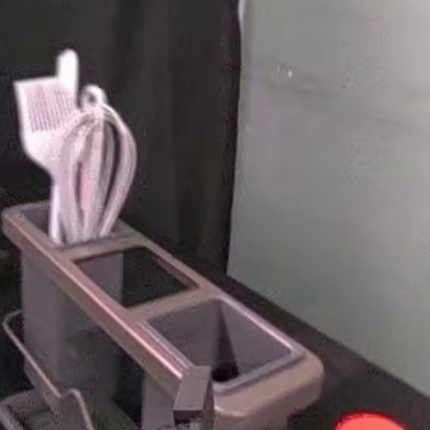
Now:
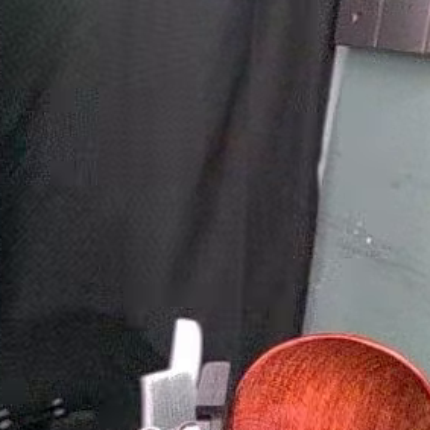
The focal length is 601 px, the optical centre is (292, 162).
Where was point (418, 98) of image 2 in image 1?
out of view
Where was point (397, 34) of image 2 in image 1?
out of view
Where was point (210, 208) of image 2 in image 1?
[133, 54]
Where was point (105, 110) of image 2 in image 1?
out of view
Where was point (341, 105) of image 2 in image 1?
out of view
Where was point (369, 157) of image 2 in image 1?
out of view
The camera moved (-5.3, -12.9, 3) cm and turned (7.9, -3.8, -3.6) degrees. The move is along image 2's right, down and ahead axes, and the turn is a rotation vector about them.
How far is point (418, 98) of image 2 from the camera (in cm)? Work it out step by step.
Match in image 1: out of view, so can't triangulate
Estimated depth ≈ 87.8 cm
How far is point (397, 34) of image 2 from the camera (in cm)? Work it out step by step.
Match in image 1: out of view, so can't triangulate
Estimated depth ≈ 85.1 cm
